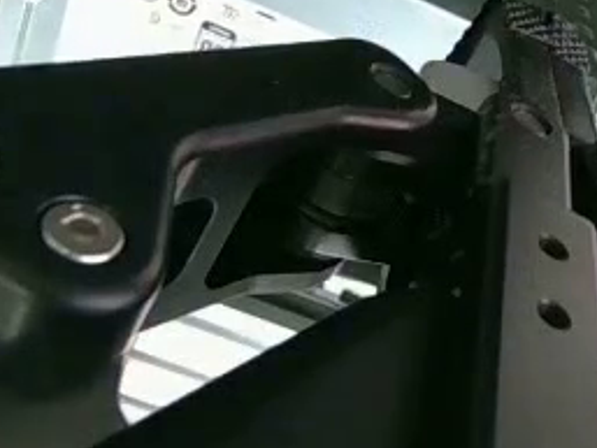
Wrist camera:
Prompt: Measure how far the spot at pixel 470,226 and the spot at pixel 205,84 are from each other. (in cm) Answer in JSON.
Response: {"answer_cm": 3.2}

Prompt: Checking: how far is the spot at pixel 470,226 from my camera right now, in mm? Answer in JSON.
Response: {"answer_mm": 99}

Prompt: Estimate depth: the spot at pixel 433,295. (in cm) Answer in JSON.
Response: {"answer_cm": 9.2}

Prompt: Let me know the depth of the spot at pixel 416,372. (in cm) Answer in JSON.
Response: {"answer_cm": 8.2}

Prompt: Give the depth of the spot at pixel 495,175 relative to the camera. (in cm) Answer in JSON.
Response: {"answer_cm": 10.1}

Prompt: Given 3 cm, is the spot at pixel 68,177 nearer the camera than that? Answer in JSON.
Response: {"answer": false}

